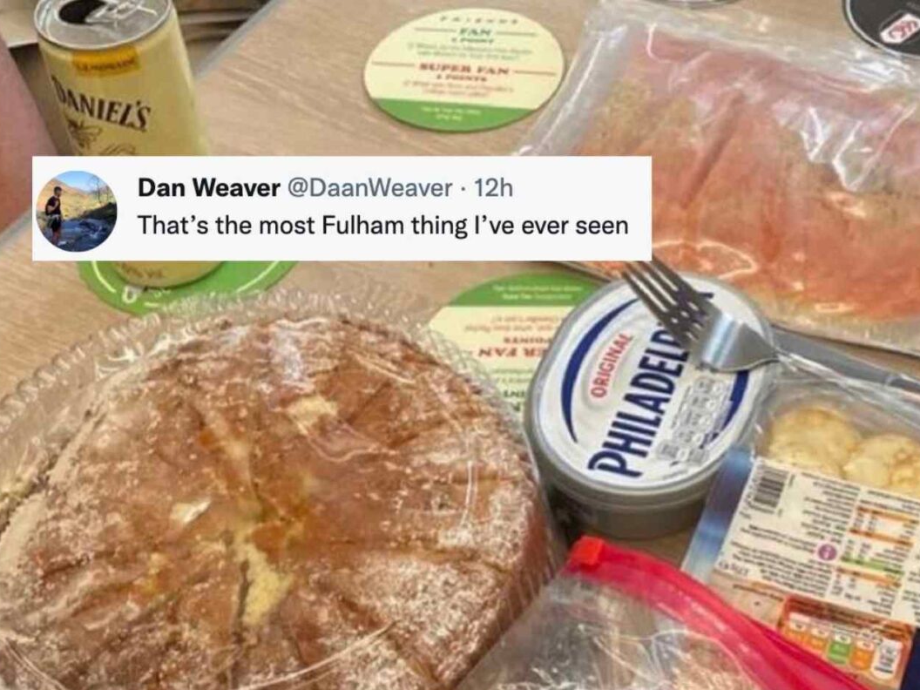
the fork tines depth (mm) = 951
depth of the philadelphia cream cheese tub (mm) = 916
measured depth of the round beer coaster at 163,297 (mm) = 1033
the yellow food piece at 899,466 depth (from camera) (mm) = 887
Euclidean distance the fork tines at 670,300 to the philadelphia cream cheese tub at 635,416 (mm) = 65
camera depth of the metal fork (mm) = 942
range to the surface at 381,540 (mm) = 835
